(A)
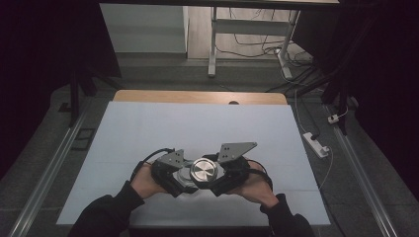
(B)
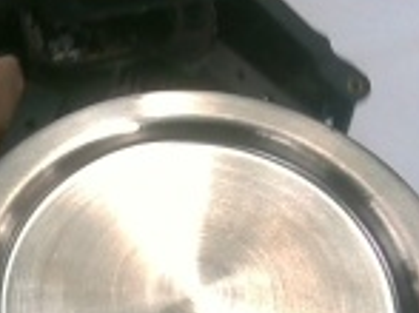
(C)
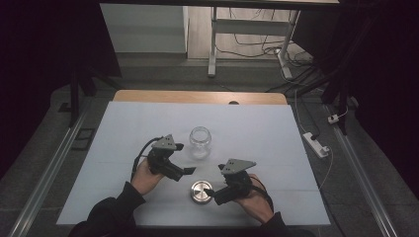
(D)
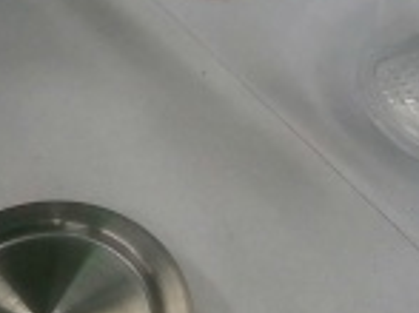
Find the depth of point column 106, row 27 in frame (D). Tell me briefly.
9.5 inches or so.

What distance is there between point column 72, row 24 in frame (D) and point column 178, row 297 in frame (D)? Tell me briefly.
Around 5.4 inches.

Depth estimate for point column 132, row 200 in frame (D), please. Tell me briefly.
7.4 inches.

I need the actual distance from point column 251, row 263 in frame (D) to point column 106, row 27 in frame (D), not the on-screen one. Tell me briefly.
Estimated: 4.6 inches.

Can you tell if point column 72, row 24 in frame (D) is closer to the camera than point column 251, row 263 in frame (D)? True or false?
false

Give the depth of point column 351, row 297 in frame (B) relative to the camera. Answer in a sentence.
The camera is 3.1 inches from point column 351, row 297 in frame (B).

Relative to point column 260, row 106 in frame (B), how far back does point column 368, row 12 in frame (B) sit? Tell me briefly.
Just about 14.9 inches.

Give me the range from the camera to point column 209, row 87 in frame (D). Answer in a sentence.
That's 8.8 inches.

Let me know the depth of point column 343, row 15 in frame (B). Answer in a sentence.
Its depth is about 18.3 inches.

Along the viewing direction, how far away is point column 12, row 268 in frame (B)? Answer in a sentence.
The camera is 3.0 inches from point column 12, row 268 in frame (B).

